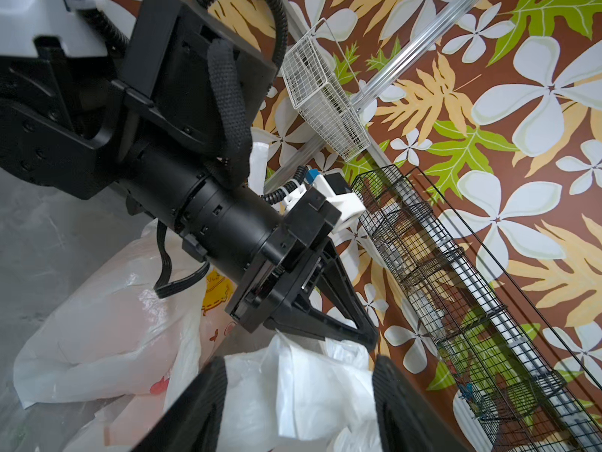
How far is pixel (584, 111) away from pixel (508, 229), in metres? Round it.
~0.25 metres.

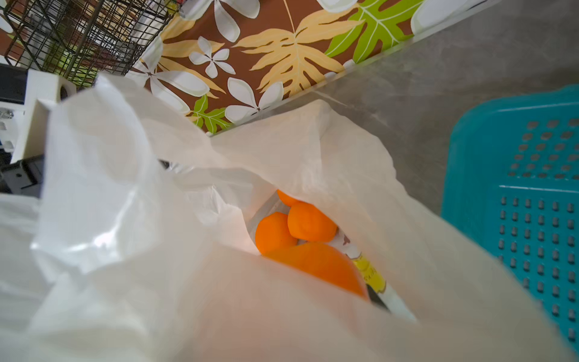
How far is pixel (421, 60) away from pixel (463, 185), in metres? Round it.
~0.26 metres.

